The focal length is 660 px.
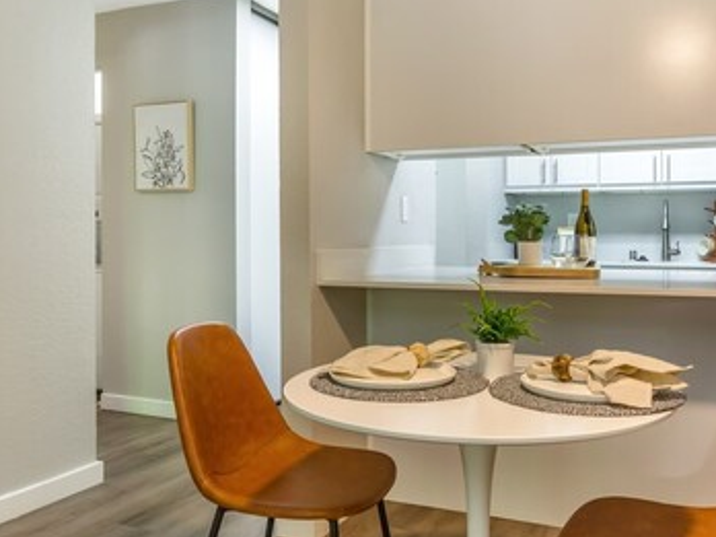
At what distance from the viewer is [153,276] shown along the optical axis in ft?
14.3

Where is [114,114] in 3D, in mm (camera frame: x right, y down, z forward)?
(-1532, -993, 4393)

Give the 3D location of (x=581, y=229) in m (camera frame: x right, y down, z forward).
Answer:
(0.85, -0.15, 2.42)

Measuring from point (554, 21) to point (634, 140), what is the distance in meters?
0.54

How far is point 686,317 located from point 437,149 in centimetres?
115

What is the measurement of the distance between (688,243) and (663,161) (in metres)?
0.63

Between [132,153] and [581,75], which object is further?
[132,153]

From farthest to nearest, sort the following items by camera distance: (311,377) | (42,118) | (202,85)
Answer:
(202,85)
(42,118)
(311,377)

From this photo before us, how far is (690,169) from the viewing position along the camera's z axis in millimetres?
4029

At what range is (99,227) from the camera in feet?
14.9

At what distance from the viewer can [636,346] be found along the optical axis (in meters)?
2.35

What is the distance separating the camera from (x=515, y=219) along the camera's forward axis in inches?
88.4

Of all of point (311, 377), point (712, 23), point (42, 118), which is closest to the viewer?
point (311, 377)

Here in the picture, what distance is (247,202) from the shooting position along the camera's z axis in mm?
4180

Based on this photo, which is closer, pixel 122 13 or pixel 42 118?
pixel 42 118

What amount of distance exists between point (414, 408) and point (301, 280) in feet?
4.07

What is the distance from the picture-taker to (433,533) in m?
2.52

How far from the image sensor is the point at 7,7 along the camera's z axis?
2.77 m

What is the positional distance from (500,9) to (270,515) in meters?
1.93

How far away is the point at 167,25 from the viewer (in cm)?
421

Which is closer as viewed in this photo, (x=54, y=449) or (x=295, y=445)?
(x=295, y=445)

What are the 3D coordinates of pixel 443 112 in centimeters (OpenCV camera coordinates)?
(35, -62, 258)

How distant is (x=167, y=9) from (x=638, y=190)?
3274 mm
